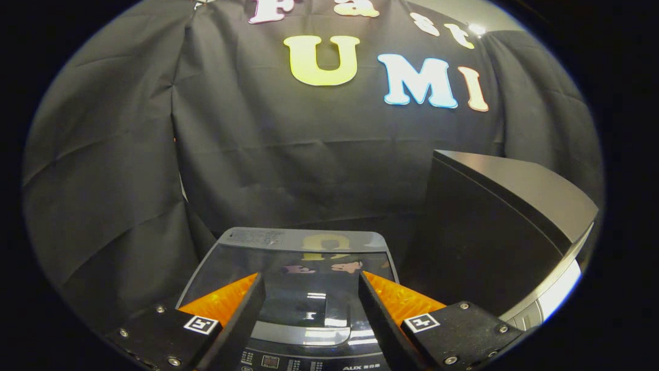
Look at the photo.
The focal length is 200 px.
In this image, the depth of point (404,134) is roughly 0.809 m.
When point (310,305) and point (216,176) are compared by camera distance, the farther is point (216,176).
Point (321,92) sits 0.741 m from the camera.
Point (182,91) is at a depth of 0.542 m.
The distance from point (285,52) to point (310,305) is 0.951 m.
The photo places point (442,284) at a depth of 0.255 m.
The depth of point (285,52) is 0.642 m.
